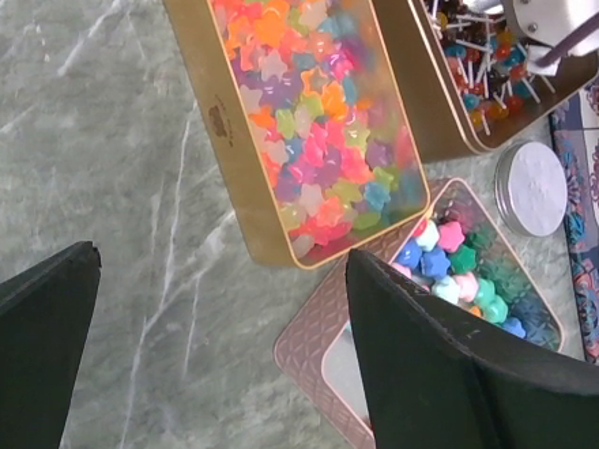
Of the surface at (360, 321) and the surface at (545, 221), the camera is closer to the surface at (360, 321).
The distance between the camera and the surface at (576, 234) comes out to 52.1 cm.
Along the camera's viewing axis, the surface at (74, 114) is 27.8 cm out.
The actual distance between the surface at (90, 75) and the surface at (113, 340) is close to 14.8 cm.
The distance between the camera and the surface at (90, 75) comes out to 28.3 cm.
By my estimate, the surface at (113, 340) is 28.8 cm from the camera.
